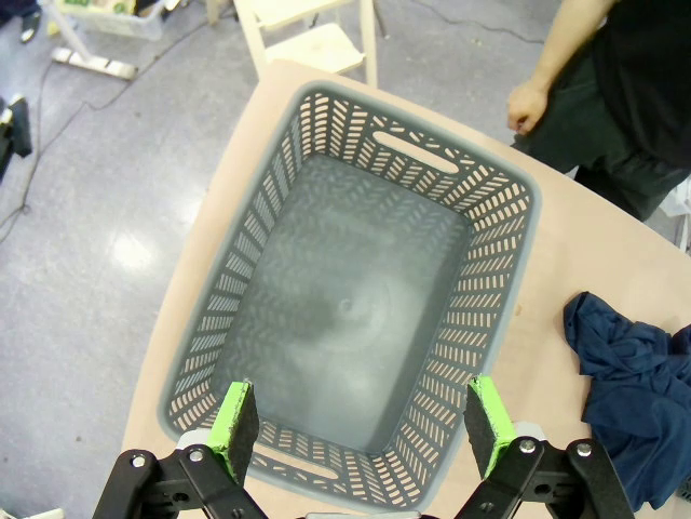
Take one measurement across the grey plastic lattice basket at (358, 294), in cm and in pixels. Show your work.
True size: about 22.6 cm
Opposite edges: (220, 248), (492, 360)
Size in pixels = sqrt((492 - 220)^2 + (360 - 248)^2) = 294 px
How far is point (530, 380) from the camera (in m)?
0.414
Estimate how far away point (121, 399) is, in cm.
115.6
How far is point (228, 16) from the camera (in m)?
1.343
